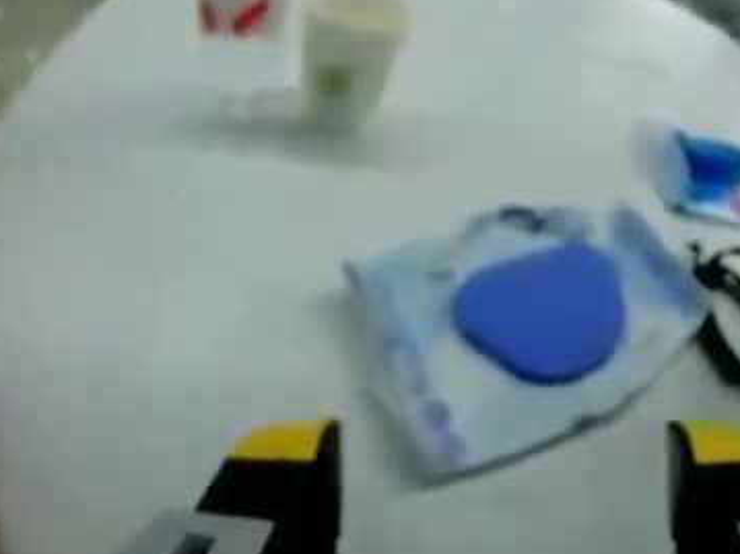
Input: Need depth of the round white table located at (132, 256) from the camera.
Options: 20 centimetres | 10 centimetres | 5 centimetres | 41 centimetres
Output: 20 centimetres
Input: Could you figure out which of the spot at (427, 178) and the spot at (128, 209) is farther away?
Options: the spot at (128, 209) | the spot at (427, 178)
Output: the spot at (427, 178)
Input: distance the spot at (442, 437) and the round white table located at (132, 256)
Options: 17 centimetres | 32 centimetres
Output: 17 centimetres
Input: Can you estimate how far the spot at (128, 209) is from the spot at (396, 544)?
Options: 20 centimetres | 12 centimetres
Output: 20 centimetres
